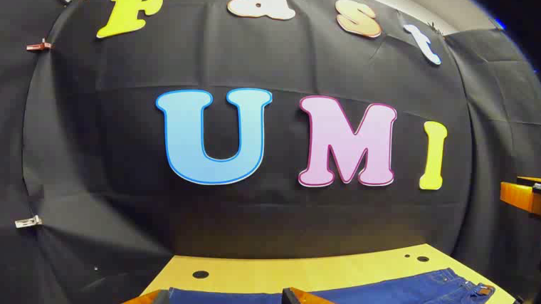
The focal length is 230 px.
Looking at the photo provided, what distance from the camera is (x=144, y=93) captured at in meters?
0.616

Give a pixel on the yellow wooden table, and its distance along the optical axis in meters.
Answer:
(312, 273), 0.678 meters

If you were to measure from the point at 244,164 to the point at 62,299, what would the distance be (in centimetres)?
74.7

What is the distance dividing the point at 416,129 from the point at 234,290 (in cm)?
96.9

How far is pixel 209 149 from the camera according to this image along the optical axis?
2.183 ft

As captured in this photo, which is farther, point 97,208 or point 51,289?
point 97,208

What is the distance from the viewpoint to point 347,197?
0.783 metres

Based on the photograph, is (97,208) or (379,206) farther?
(379,206)

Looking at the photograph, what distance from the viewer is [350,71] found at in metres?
0.759

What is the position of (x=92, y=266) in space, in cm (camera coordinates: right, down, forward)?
(-53.8, 38.5, 45.1)

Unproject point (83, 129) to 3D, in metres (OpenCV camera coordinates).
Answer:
(-0.595, -0.117, 0.560)

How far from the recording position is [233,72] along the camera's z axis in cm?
67.5

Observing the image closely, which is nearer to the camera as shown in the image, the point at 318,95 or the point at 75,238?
the point at 75,238

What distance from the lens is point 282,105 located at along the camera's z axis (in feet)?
2.351

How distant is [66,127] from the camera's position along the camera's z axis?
20.65 inches

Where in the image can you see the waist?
[472,289]

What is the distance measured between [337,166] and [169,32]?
2.518ft

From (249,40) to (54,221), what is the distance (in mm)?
889

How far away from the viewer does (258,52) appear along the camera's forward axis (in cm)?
68.8
